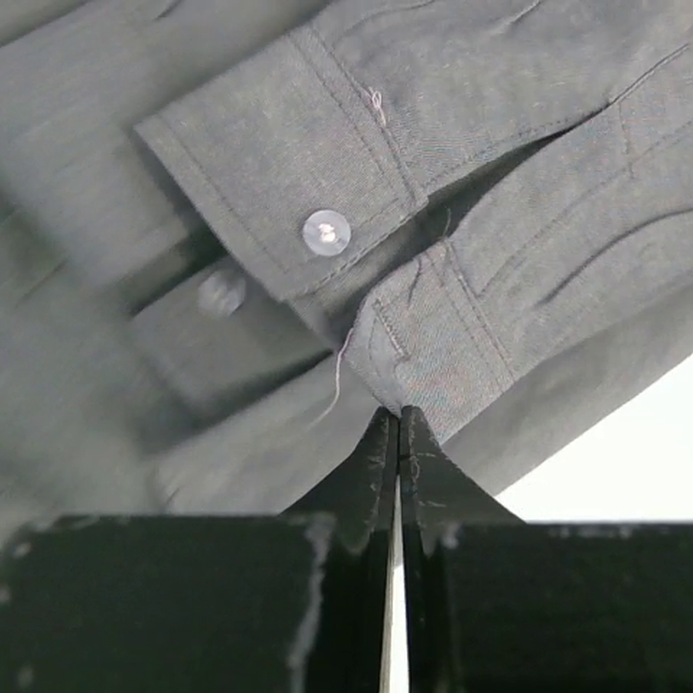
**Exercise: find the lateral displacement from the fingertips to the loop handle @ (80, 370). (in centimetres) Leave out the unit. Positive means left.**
no loop handle in this image

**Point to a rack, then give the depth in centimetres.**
not in view

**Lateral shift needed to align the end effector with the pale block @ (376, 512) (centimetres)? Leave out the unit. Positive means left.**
not visible

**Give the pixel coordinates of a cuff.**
(286, 189)

